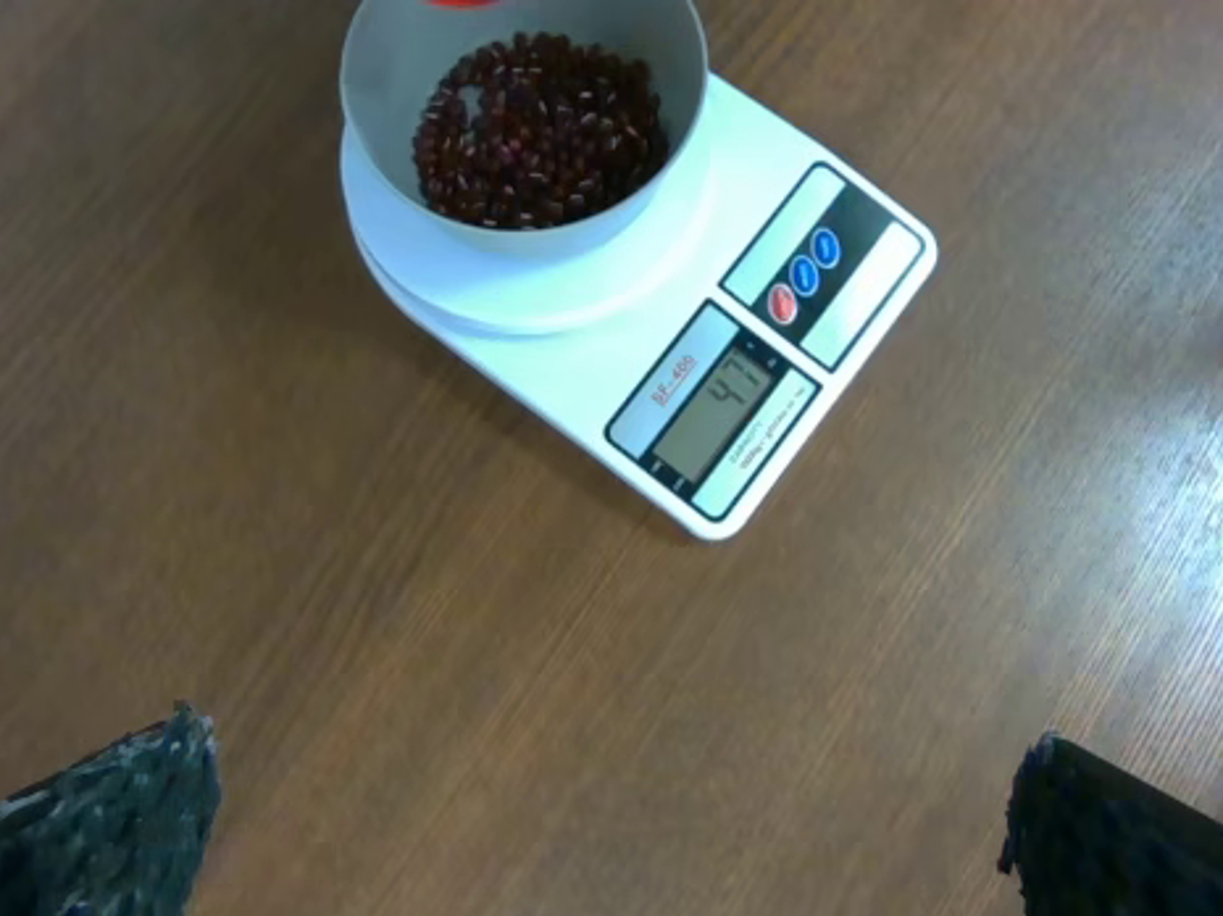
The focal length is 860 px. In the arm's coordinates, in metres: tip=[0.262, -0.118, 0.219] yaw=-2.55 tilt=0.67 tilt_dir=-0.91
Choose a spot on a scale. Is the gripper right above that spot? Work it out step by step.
Scale: at (682, 340)
Where the gripper would land: (654, 697)
Offset right in the picture: about 0.009 m
Offset up in the picture: about 0.132 m
Picture right, in the arm's axes = (cos(yaw), sin(yaw)) = (cos(-2.55), sin(-2.55)) = (-0.830, -0.558)
Picture up, in the arm's axes = (-sin(yaw), cos(yaw)) = (0.558, -0.830)
Move = offset right * picture right + offset up * picture up = 0.009 * (-0.830, -0.558) + 0.132 * (0.558, -0.830) = (0.066, -0.115) m
Target = tip + move = (0.262, -0.118) + (0.066, -0.115) = (0.328, -0.233) m
Distance to move = sqrt(0.066^2 + (-0.115)^2) = 0.133 m
Lined up (within 0.02 m)? 0.133 >= 0.02, so no
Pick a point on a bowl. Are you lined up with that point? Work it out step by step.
Bowl: at (411, 38)
Where the gripper would land: (654, 697)
Offset right in the picture: about -0.087 m
Offset up in the picture: about 0.229 m
Picture right, in the arm's axes = (cos(yaw), sin(yaw)) = (cos(-2.55), sin(-2.55)) = (-0.830, -0.558)
Picture up, in the arm's axes = (-sin(yaw), cos(yaw)) = (0.558, -0.830)
Move = offset right * picture right + offset up * picture up = -0.087 * (-0.830, -0.558) + 0.229 * (0.558, -0.830) = (0.200, -0.142) m
Target = tip + move = (0.262, -0.118) + (0.200, -0.142) = (0.462, -0.260) m
Distance to move = sqrt(0.200^2 + (-0.142)^2) = 0.245 m
Lined up (within 0.02 m)? 0.245 >= 0.02, so no
